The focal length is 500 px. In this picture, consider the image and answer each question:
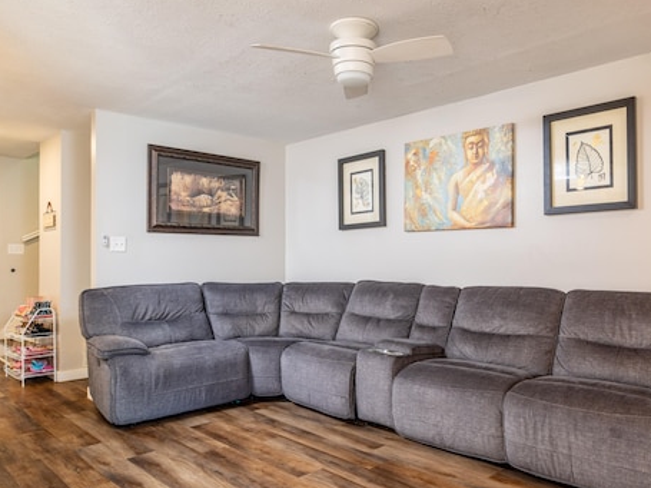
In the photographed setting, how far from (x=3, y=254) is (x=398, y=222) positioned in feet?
16.0

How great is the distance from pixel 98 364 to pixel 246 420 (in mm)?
1163

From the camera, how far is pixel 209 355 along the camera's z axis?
391 cm

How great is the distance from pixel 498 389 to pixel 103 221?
345cm

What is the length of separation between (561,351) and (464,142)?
1789 mm

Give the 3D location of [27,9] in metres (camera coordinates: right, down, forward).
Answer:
(-1.46, -1.16, 2.59)

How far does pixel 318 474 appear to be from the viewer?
8.78 ft

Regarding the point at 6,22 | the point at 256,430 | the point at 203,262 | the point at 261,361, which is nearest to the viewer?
the point at 6,22

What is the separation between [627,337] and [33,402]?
4438 mm

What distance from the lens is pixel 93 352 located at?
149 inches

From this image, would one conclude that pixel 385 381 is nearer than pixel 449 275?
Yes

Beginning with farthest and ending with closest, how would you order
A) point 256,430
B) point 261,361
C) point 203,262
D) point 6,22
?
point 203,262
point 261,361
point 256,430
point 6,22

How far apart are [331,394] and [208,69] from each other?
7.85 ft

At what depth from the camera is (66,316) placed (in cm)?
507

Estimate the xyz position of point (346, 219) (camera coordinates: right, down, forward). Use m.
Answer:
(0.22, -0.24, 4.88)

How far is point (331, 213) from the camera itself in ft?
16.7

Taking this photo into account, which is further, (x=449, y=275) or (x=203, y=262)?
(x=203, y=262)

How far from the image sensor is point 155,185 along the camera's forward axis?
4622mm

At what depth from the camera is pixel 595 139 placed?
3128 millimetres

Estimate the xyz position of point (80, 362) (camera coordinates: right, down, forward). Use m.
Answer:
(-2.43, 1.19, 5.17)

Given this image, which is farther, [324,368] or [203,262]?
[203,262]

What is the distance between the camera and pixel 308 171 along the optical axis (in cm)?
538

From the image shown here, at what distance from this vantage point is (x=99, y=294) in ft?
13.3
